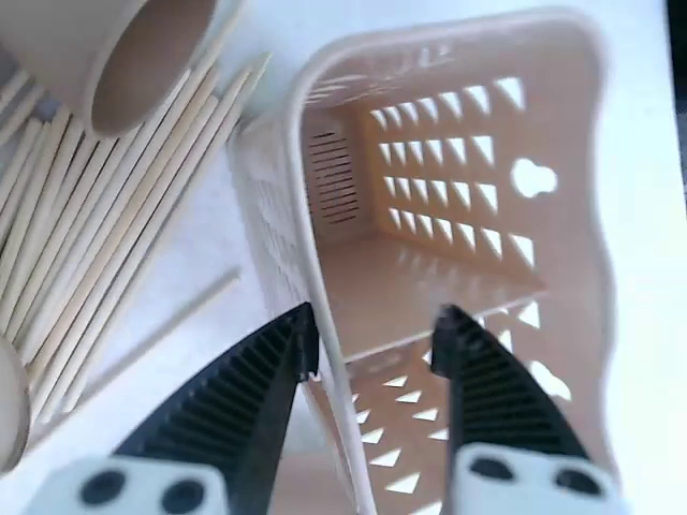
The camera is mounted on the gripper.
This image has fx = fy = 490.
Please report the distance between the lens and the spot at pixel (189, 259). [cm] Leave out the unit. 25.1
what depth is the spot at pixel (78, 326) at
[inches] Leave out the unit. 9.4
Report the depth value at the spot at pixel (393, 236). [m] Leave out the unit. 0.280
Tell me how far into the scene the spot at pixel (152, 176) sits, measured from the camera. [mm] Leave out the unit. 236
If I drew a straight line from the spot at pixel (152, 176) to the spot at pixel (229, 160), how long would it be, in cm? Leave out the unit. 3.8
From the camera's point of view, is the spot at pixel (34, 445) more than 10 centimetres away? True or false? True
